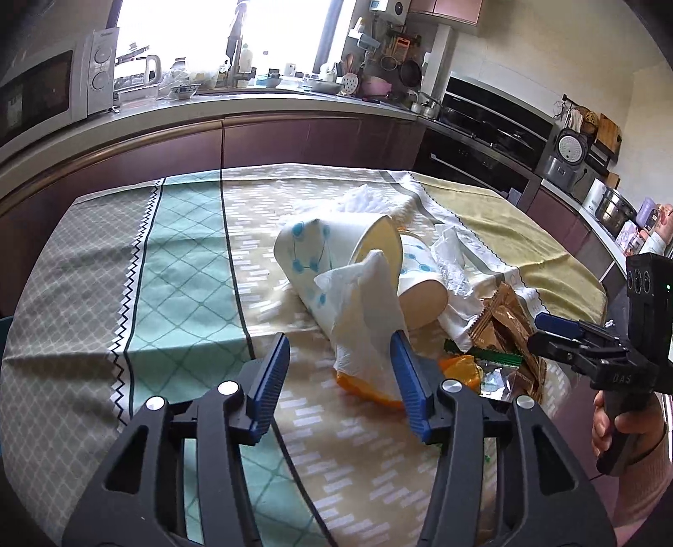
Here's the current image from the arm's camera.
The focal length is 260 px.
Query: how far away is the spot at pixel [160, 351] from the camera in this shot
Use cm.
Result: 12.3 cm
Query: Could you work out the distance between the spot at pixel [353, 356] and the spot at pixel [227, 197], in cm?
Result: 24.4 cm
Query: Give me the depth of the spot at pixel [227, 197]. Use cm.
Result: 27.9 cm
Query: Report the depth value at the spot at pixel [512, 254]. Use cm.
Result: 34.6 cm
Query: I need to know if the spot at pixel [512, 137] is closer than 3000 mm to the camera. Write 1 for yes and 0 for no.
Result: 1
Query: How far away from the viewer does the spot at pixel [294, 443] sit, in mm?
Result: 113 mm
